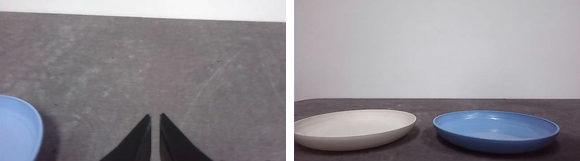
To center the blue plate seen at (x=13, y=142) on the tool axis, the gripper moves 16.9 cm left and 10.3 cm down.
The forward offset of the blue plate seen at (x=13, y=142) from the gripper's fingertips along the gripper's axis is 10.7 cm.
